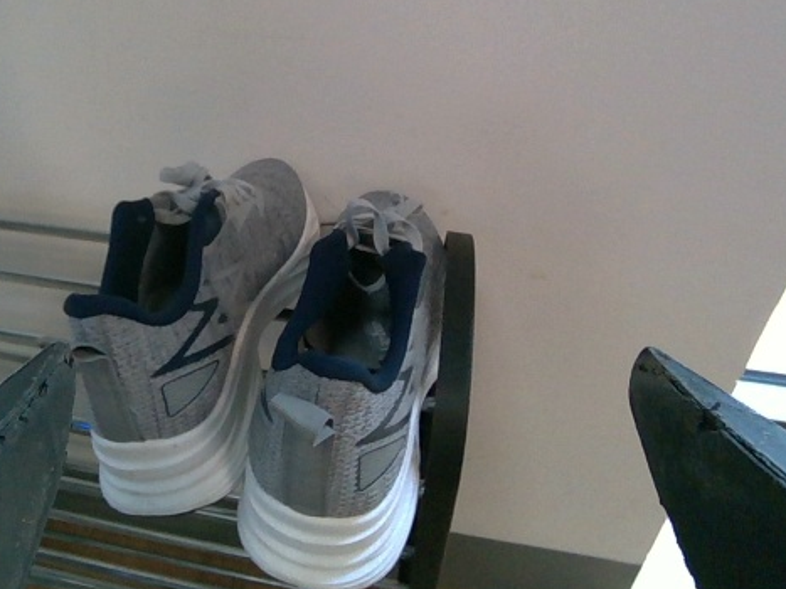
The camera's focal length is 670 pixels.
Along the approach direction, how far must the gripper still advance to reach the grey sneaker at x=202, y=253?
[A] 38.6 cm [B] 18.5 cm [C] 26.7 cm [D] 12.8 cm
[B]
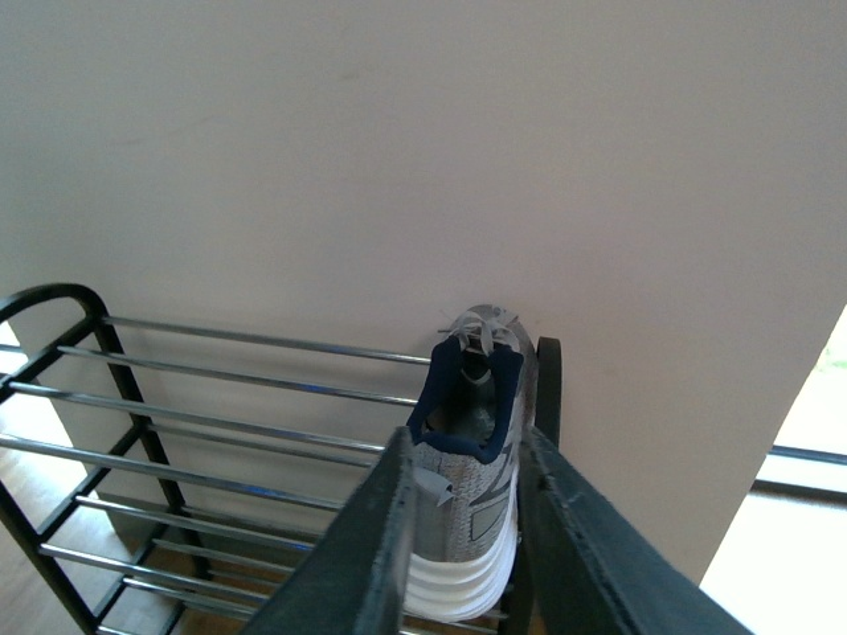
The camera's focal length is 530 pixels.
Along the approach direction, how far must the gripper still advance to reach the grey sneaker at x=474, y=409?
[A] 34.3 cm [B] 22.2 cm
[B]
